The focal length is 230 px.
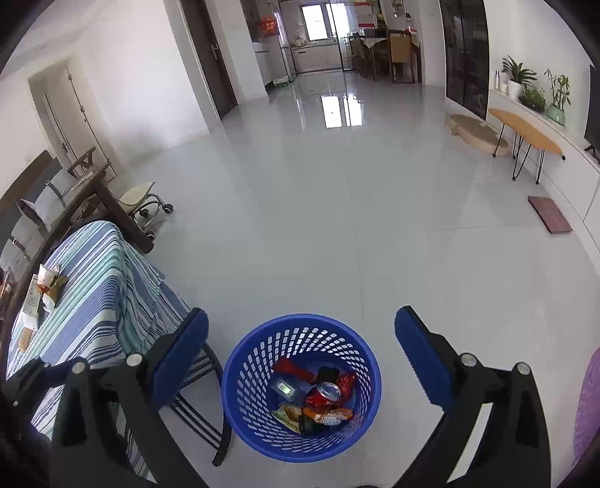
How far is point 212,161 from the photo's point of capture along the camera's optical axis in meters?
1.57

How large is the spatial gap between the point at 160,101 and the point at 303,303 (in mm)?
2556

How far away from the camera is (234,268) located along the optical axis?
2.730 ft

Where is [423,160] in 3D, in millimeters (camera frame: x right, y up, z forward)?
(701, 500, 1094)

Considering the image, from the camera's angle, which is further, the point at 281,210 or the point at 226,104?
the point at 226,104

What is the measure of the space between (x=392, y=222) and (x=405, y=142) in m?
0.80

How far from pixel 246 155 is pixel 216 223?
2.294ft

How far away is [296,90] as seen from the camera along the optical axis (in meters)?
2.88

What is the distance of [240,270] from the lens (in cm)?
82.0

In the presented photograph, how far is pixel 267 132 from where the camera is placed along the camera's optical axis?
1739mm

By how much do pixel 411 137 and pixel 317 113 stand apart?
976 mm

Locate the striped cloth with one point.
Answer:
[93,300]

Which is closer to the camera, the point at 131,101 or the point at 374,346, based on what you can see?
the point at 374,346

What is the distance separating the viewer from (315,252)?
81.1 centimetres

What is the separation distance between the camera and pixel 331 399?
1.333ft

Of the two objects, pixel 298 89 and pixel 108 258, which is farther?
pixel 298 89

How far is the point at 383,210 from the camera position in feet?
2.91

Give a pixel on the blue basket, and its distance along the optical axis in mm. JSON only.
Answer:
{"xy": [302, 386], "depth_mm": 462}

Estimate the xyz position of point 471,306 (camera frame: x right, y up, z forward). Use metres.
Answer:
(0.530, -0.177, 0.547)
